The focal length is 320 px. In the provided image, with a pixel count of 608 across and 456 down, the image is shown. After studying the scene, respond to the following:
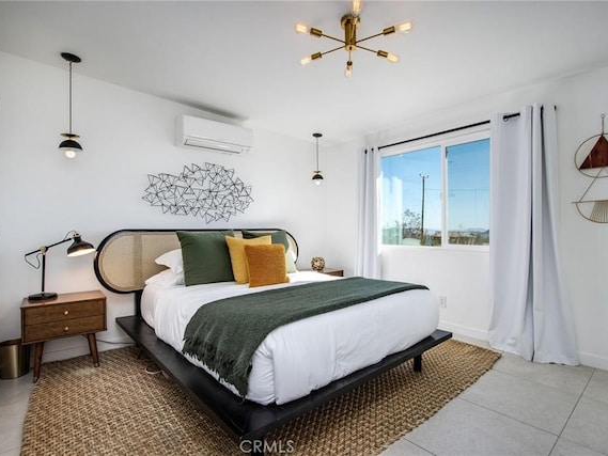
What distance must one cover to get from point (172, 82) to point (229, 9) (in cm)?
128

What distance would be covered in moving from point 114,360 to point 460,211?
3739mm

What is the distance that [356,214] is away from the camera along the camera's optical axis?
14.7 feet

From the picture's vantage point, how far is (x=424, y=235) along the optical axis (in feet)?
12.8

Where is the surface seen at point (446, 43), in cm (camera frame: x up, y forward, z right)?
(134, 229, 104)

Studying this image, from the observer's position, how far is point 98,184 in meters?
3.08

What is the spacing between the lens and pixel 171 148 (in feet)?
11.5

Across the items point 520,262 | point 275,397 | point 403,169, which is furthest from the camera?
point 403,169

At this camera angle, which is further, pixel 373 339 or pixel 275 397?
pixel 373 339

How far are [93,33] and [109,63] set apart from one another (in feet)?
1.37

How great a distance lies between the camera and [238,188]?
4.05m

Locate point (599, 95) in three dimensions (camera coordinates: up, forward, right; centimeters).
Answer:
(111, 259, 250)

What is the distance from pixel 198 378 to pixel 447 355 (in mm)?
2204

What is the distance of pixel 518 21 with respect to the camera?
203cm

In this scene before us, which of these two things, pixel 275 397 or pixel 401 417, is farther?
pixel 401 417

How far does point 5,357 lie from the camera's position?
249cm

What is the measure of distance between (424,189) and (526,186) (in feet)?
3.98

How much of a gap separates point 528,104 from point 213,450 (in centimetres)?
374

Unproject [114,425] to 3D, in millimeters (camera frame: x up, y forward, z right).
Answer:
(-1147, 1917, -1091)

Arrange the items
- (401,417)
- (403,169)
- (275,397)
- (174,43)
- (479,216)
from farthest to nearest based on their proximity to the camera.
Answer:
1. (403,169)
2. (479,216)
3. (174,43)
4. (401,417)
5. (275,397)

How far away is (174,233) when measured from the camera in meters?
3.41

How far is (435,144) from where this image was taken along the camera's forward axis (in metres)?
3.77

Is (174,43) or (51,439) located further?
(174,43)
